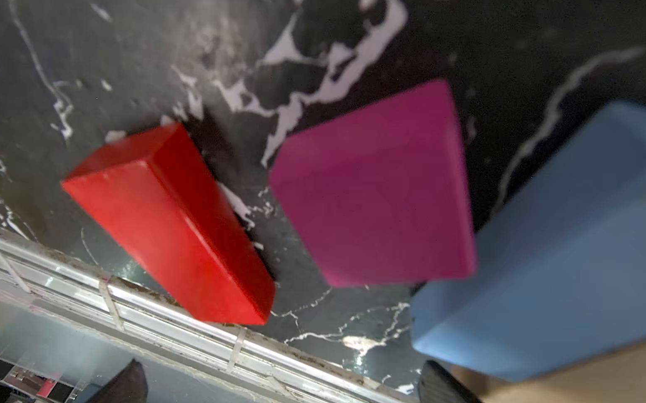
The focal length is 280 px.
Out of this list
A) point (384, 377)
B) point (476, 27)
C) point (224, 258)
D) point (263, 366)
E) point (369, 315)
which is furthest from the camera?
point (263, 366)

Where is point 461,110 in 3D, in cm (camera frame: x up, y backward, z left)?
(1.4, -5.3, -2.3)

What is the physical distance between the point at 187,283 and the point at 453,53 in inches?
3.13

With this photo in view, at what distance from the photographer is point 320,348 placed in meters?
0.126

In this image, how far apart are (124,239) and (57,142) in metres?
0.034

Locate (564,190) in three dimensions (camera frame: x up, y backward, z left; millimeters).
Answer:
(1, -50, -37)

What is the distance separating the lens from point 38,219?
0.098m

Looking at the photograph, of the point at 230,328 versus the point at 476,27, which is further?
the point at 230,328

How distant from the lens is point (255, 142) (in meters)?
0.062

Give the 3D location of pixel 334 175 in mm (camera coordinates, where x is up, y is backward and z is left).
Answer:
(4, -46, -1)

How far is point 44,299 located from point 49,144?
0.154 meters

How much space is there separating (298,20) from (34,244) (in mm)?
165

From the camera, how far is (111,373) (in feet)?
0.832

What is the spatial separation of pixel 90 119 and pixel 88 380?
17.44 inches

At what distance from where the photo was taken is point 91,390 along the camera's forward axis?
0.332 meters

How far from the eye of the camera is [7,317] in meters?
0.199

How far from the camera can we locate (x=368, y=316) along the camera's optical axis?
10.1 cm

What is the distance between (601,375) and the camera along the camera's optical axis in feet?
0.235

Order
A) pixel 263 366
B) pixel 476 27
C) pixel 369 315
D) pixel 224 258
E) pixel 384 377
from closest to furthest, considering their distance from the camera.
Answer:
pixel 476 27 < pixel 224 258 < pixel 369 315 < pixel 384 377 < pixel 263 366

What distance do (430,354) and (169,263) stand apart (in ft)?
0.245

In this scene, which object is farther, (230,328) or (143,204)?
(230,328)

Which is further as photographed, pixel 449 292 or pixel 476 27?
pixel 449 292

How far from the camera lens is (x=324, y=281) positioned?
9.2cm
